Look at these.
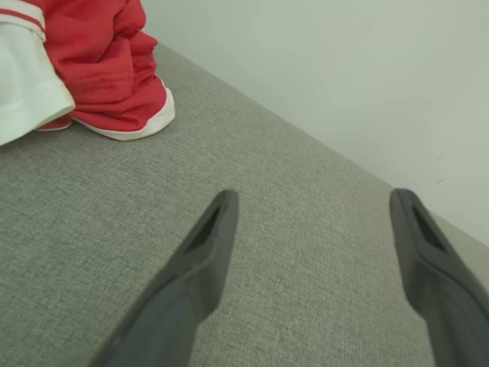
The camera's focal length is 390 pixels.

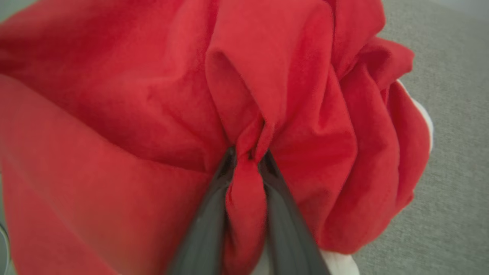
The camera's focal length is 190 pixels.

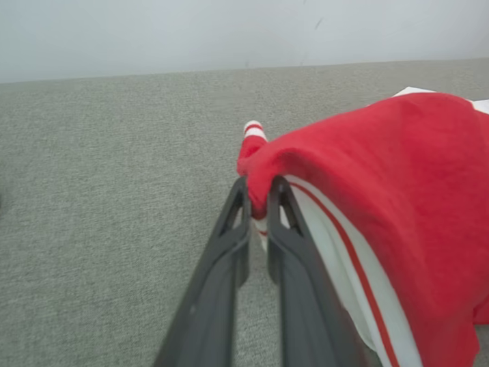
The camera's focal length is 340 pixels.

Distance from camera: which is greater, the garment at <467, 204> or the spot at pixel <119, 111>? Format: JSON {"estimate": "spot at pixel <119, 111>"}
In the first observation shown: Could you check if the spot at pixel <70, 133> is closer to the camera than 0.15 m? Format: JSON {"estimate": false}
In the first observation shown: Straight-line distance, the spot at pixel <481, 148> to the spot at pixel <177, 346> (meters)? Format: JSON {"estimate_m": 0.631}
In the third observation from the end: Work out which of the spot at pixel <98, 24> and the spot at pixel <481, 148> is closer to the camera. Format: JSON {"estimate": "spot at pixel <98, 24>"}
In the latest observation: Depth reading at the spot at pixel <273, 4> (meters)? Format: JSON {"estimate_m": 0.478}
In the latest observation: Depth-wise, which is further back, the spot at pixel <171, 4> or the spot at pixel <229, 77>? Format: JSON {"estimate": "spot at pixel <171, 4>"}
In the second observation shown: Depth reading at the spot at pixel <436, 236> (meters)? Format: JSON {"estimate_m": 0.102}
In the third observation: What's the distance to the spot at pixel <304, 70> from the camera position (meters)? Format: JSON {"estimate_m": 0.403}
